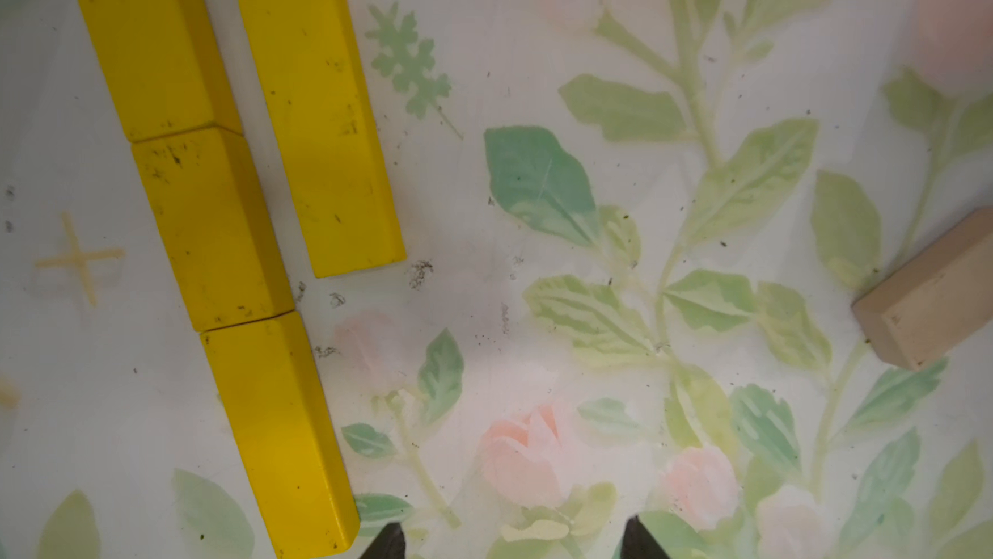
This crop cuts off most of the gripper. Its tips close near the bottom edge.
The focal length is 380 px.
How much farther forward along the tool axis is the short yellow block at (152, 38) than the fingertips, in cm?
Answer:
7.9
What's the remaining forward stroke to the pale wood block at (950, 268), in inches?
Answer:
2.8
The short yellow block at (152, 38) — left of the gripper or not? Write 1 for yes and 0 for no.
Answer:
1
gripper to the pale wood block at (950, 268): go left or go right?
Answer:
right
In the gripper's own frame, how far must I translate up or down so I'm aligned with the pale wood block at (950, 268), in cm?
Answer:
up: 4.3
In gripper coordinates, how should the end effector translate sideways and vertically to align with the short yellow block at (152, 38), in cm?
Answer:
left: 11.1 and up: 11.0
